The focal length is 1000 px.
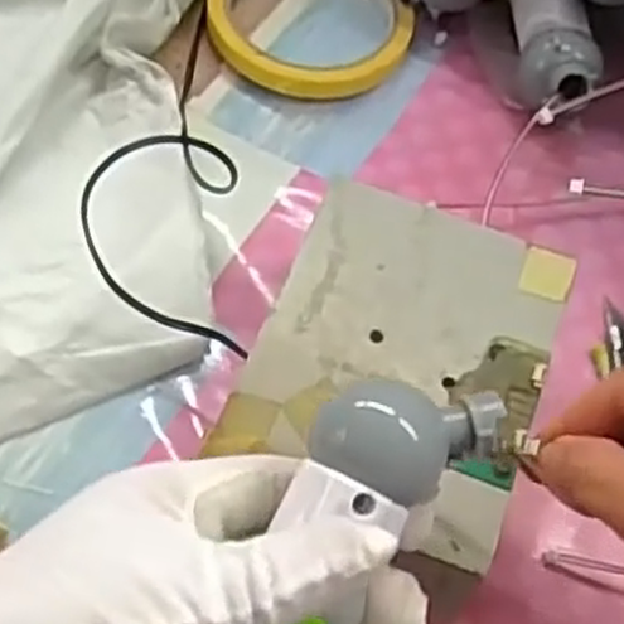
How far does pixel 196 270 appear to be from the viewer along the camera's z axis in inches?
14.99

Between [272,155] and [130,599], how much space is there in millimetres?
251

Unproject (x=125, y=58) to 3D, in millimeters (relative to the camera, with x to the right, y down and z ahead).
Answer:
(-79, -107, 433)

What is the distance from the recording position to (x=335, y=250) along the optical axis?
34.4 centimetres

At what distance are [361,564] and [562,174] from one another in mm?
265

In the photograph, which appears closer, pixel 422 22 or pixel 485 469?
pixel 485 469

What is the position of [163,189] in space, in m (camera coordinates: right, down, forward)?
(-0.058, -0.047, 0.394)

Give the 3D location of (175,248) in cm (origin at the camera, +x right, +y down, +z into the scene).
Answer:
(-5.2, -2.4, 38.2)

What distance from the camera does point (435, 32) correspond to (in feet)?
1.561

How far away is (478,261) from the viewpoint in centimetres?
34.9

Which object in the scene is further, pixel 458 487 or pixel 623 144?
pixel 623 144

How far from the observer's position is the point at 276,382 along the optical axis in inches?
12.39

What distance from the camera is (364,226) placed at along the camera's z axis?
1.153ft

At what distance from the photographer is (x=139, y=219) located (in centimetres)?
38.3

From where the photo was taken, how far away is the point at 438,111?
45.8 cm

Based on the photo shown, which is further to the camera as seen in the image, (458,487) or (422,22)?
(422,22)

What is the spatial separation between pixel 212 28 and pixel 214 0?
0.043ft

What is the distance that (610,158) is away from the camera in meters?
0.453

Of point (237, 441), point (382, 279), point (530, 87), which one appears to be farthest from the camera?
point (530, 87)

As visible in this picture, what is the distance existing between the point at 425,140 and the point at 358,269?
0.127 metres

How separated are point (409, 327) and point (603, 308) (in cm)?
11.1

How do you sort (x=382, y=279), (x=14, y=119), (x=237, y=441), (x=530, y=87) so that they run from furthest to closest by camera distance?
1. (x=530, y=87)
2. (x=14, y=119)
3. (x=382, y=279)
4. (x=237, y=441)

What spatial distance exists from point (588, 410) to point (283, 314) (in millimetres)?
100
